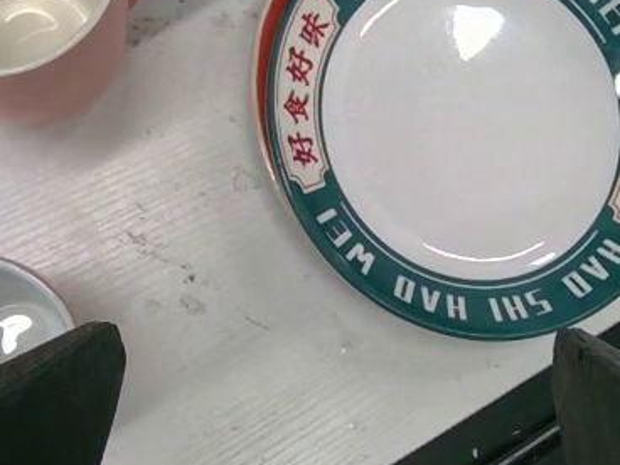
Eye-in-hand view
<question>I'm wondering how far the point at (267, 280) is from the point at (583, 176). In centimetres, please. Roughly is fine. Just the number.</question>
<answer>16</answer>
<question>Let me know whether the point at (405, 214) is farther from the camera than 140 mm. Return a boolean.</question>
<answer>true</answer>
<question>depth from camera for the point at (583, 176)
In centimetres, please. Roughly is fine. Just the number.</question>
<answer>34</answer>
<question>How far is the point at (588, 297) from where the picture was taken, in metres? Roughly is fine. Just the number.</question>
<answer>0.32</answer>
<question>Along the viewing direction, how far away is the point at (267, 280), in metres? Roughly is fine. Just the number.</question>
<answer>0.33</answer>
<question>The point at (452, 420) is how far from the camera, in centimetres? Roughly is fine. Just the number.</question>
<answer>34</answer>
